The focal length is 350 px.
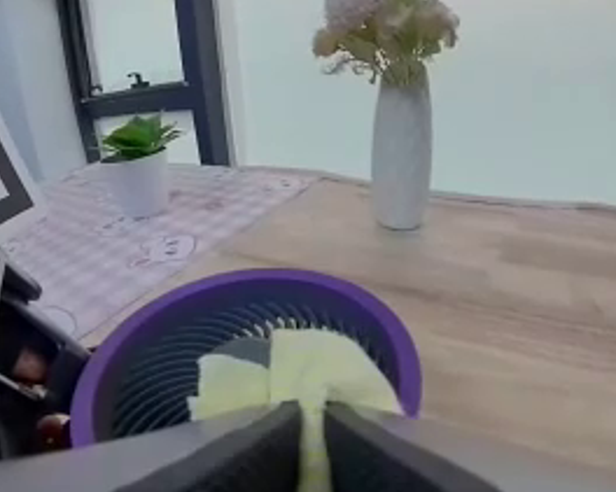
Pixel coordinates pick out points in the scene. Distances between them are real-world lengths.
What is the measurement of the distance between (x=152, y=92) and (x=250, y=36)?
19.99 inches

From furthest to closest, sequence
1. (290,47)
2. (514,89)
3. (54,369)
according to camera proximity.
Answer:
(290,47)
(514,89)
(54,369)

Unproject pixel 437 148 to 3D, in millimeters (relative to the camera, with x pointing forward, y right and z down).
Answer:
(924, 361, -273)

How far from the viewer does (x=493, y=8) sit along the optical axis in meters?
0.69

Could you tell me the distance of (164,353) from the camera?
0.18 metres

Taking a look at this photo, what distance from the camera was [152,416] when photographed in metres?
0.16

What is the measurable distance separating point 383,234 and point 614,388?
294 mm

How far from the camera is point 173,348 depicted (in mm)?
181

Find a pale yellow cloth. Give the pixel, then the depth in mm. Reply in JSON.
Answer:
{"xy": [318, 369], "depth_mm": 123}

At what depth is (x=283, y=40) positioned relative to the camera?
3.335 ft

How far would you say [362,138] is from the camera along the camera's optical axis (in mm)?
1033

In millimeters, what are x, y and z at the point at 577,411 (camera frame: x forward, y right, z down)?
(187, 178, 112)

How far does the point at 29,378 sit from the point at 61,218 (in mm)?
564

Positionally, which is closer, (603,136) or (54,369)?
(54,369)

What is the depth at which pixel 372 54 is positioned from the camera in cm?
36.0

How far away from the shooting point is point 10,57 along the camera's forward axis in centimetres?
126.0

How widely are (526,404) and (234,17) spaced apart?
1.29 meters

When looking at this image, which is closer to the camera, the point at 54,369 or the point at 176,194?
the point at 54,369
